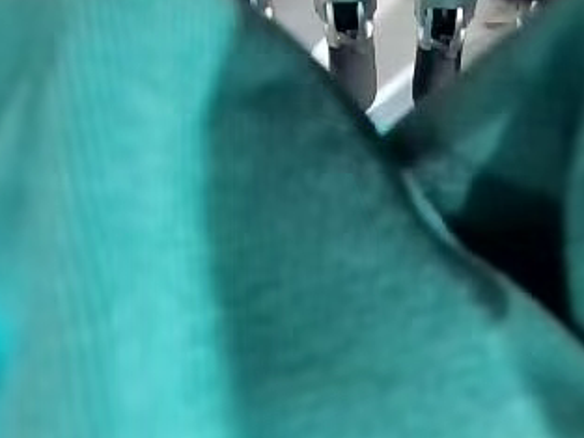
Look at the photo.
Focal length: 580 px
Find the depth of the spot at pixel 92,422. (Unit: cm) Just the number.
5.6
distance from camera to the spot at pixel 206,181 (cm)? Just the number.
6.6
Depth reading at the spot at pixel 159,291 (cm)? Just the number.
6.1
